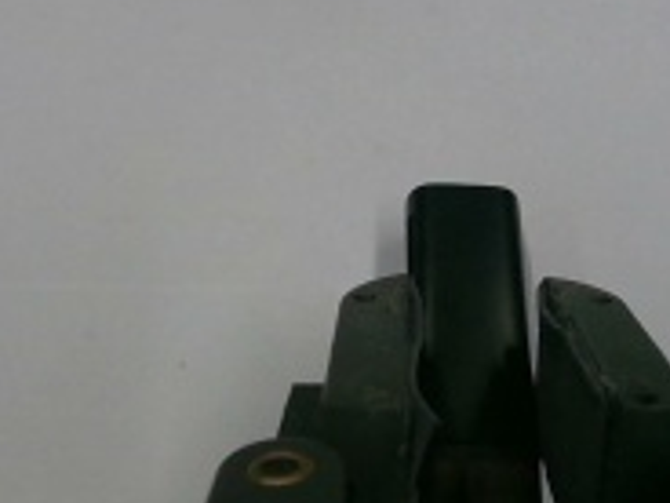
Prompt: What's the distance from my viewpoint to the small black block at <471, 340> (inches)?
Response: 3.6 in

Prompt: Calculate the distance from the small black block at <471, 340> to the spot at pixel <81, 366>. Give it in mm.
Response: 64 mm

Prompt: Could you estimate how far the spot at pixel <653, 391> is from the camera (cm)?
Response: 7.0 cm

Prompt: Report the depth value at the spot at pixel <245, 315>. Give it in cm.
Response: 12.9 cm

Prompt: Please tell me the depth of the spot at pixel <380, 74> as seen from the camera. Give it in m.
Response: 0.159 m

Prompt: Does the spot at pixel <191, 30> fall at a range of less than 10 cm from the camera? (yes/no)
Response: No

